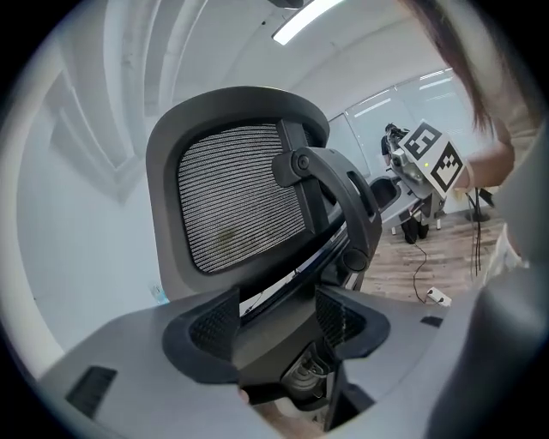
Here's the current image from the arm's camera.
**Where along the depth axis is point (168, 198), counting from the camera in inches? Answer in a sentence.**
Point (168, 198) sits about 3.1 inches away.

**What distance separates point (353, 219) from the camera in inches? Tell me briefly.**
Approximately 3.3 inches.

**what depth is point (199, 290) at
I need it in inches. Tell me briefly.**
Somewhere near 3.2 inches.

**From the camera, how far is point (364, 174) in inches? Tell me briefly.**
About 83.1 inches.

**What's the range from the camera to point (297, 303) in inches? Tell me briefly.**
Approximately 3.4 inches.

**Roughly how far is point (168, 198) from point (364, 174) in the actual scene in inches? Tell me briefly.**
Somewhere around 112.0 inches.

